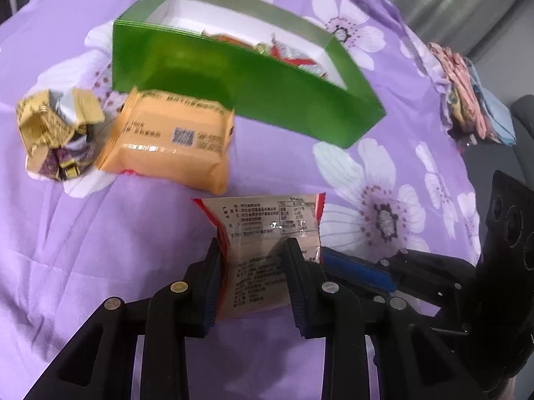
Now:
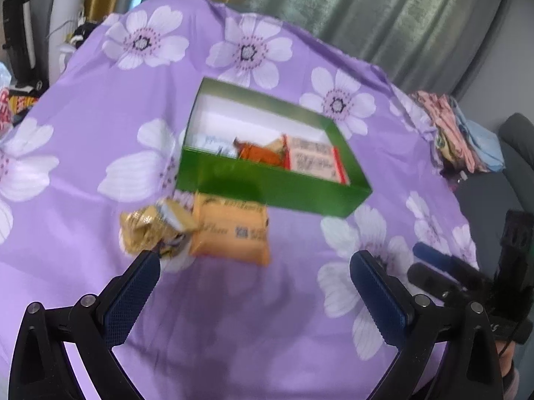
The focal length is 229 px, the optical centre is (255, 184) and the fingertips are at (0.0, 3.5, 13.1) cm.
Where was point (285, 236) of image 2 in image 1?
[260, 156]
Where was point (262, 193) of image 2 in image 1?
[231, 95]
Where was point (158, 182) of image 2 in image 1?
[91, 81]
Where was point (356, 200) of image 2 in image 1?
[363, 124]
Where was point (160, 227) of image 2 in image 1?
[54, 123]
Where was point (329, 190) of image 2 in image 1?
[327, 102]
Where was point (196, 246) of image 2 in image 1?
[110, 155]
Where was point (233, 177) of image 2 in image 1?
[192, 70]
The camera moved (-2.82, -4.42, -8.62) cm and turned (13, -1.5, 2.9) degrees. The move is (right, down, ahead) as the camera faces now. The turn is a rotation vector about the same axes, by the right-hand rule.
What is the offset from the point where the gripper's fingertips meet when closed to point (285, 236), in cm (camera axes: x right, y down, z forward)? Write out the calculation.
Match in image 1: (260, 156)
Lens distortion: small
With the camera's turn undone = (260, 156) rotated by (-13, 1.5, -2.9) degrees = (266, 208)
Parallax in y = 208 - 236 = -28 px
Pixels from centre = 208 - 184 = 24 px
Depth = (focal length × move down - pixels from centre × move ahead) / parallax = (229 × (-4.42) - 24 × (-8.62)) / (-28) = (-1012.18 - (-206.88)) / (-28) = -805.3 / (-28) = 28.8 cm
Right of the camera = (x - centre x) × depth / focal length = (285 - 255) × 28.8 / 229 = 3.8 cm
Down from the camera = (y - centre y) × depth / focal length = (236 - 184) × 28.8 / 229 = 6.5 cm
Offset = (right, down, depth) - fingertips = (3.8, 6.5, 28.8) - (0.0, 3.5, 13.1) = (3.8, 3.0, 15.7) cm
Would closing now pinch that exact spot? no
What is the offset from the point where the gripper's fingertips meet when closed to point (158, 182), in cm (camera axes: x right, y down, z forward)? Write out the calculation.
Match in image 1: (91, 81)
Lens distortion: too large to triangulate
Depth by eye ≈ 25.2 cm
Right of the camera ≈ -11.5 cm
Down from the camera ≈ -0.3 cm
Offset = (right, down, depth) - fingertips = (-11.5, -0.3, 25.2) - (0.0, 3.5, 13.1) = (-11.5, -3.8, 12.1) cm
Would closing now pinch that exact spot? no
